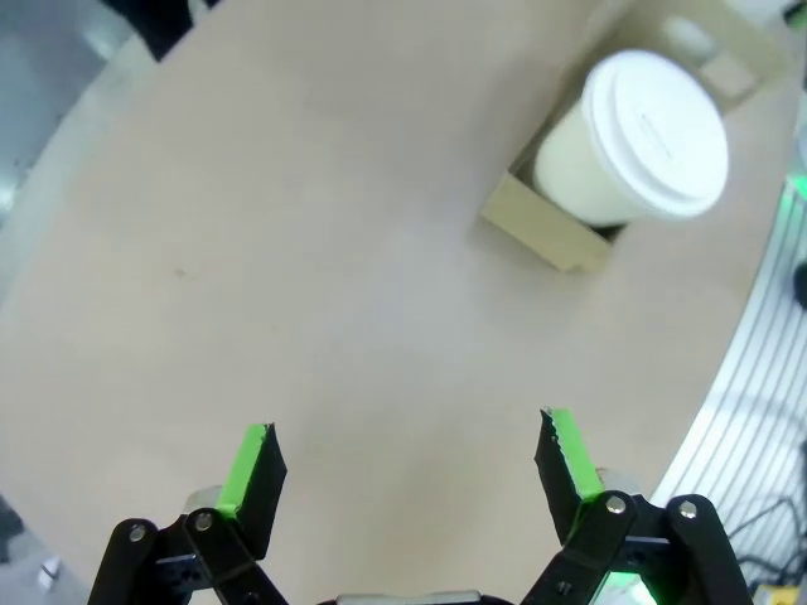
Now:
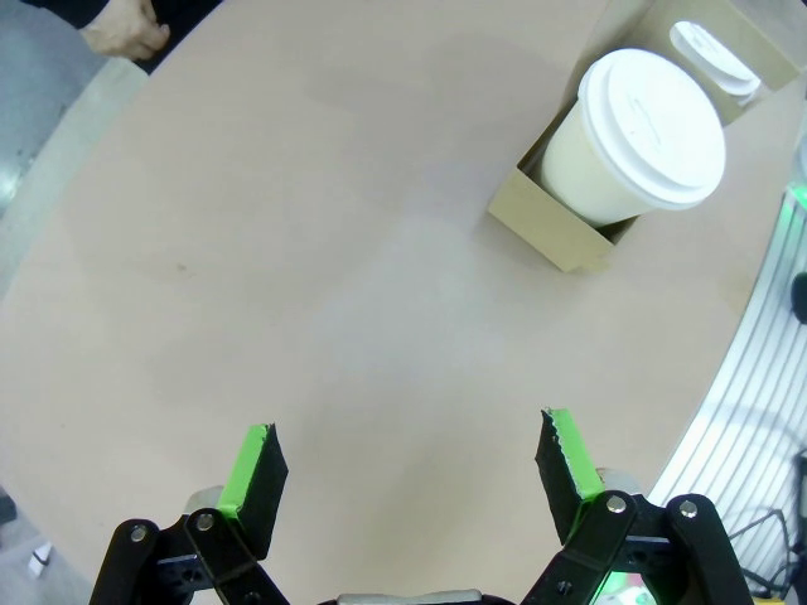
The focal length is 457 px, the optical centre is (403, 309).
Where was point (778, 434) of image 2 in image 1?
[785, 422]
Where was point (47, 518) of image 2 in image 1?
[57, 528]
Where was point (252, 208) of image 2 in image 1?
[254, 213]
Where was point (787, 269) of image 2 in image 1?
[788, 258]
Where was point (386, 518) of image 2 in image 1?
[397, 518]
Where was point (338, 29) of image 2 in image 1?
[334, 30]
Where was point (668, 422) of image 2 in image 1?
[675, 415]
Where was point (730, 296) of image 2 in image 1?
[733, 287]
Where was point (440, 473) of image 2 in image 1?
[450, 471]
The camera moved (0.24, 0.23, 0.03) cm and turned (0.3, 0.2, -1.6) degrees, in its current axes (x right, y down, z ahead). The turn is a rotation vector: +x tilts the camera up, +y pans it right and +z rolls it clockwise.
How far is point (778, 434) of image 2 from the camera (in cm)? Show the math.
In image 1: (785, 422)
Lens distortion: too large to triangulate
Depth ≈ 48.4 cm
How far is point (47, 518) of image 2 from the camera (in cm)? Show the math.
In image 1: (57, 528)
Lens distortion: too large to triangulate
Depth ≈ 32.7 cm
